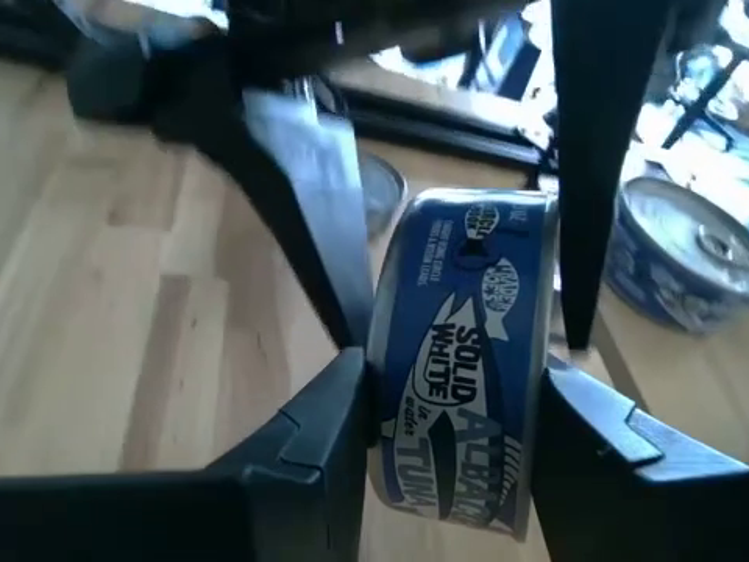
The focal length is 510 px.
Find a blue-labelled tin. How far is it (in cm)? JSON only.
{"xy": [457, 384], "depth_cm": 9.2}
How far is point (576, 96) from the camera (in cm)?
9.4
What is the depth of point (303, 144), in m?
0.137
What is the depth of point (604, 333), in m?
0.231
